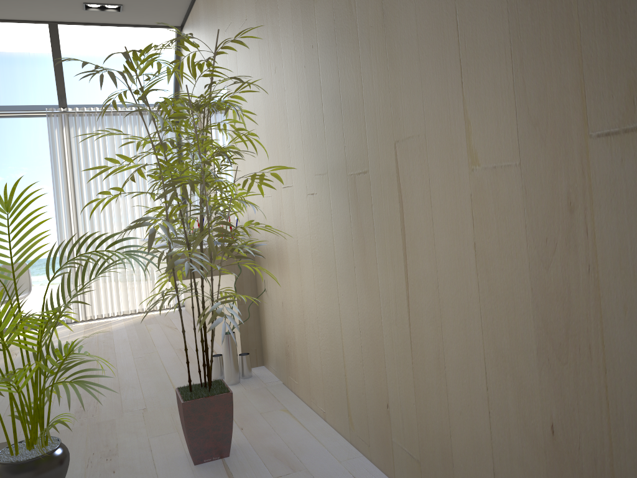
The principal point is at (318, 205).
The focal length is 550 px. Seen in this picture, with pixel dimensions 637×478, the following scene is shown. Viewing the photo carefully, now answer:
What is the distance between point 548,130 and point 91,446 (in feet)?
7.63

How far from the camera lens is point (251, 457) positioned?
221 cm

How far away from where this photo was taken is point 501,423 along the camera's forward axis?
1373mm

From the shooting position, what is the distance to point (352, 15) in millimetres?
1941

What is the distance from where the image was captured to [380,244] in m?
1.89

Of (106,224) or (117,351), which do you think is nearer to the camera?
(117,351)

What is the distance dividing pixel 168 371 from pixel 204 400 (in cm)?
146

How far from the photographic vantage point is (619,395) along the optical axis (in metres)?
1.05

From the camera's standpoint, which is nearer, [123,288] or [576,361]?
[576,361]

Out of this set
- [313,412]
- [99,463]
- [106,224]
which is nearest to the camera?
[99,463]

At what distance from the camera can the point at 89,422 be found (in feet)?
9.00

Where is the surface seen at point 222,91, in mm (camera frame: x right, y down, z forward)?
(-682, -814, 3909)

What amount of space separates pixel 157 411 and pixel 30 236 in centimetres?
1345

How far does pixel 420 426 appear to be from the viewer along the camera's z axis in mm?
1738

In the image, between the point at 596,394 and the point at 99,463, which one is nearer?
the point at 596,394

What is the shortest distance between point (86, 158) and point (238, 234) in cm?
380

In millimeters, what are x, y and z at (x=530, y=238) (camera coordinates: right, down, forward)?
(472, 73, 1227)

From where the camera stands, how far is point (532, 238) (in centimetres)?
122

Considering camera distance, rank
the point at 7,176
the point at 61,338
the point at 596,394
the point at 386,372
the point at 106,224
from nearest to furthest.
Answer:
the point at 596,394, the point at 386,372, the point at 61,338, the point at 106,224, the point at 7,176

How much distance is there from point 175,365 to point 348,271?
200 cm

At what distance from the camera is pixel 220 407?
2.19 meters

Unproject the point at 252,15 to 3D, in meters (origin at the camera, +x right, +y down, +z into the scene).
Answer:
(-0.37, -1.06, 3.07)

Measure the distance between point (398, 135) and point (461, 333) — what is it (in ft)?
2.05
